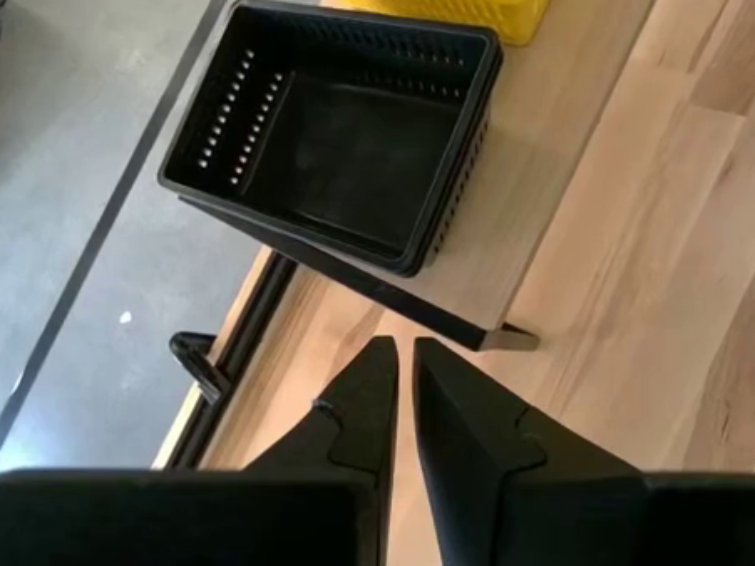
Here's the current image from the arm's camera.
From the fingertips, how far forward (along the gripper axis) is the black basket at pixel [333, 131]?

Roughly 253 mm

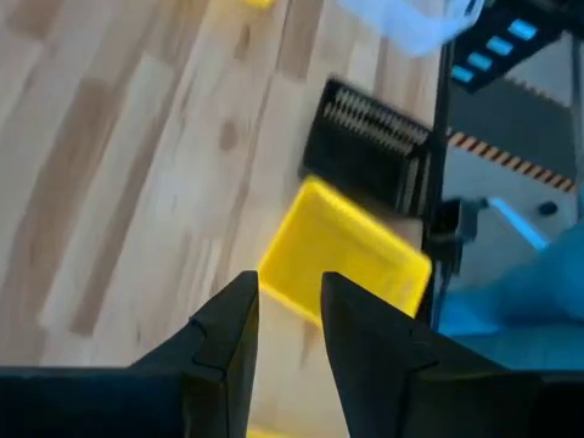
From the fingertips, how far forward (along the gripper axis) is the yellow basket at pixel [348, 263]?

Roughly 291 mm

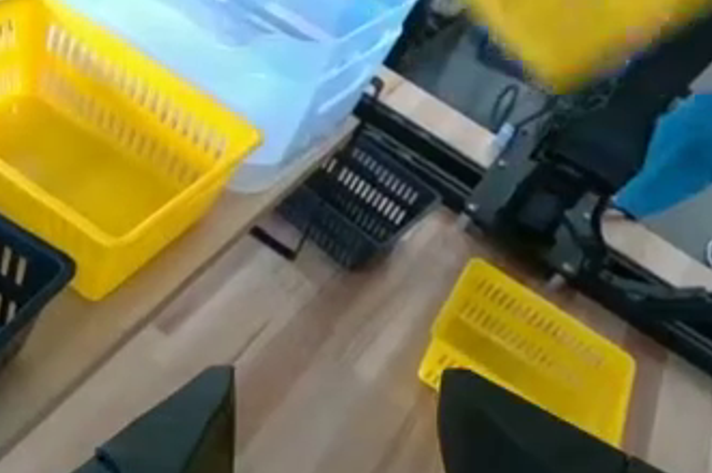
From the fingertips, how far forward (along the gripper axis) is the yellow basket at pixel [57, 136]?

Roughly 291 mm

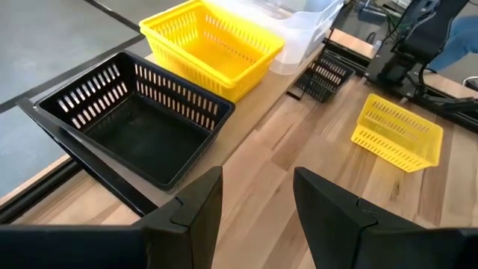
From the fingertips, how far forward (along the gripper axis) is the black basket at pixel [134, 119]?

Roughly 186 mm

